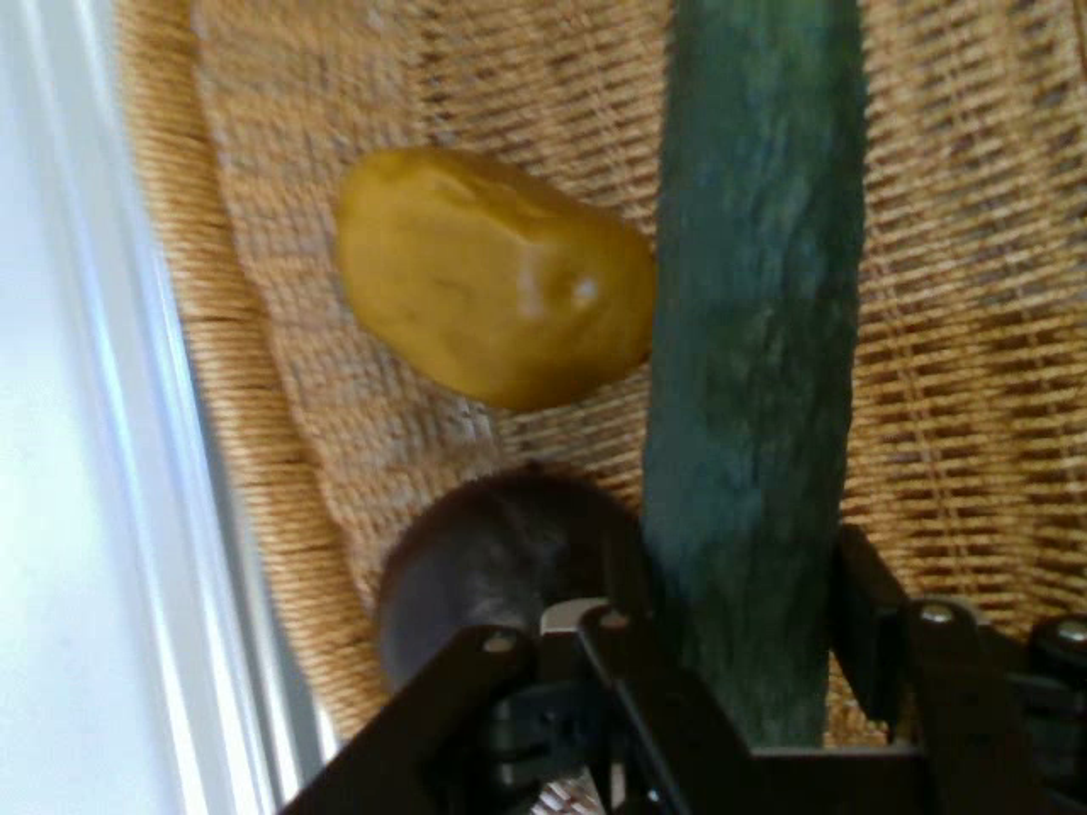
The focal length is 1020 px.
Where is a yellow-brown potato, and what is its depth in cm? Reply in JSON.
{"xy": [489, 274], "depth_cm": 25.7}
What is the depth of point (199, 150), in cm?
28.0
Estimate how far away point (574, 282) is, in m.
0.253
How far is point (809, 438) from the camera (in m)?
0.157
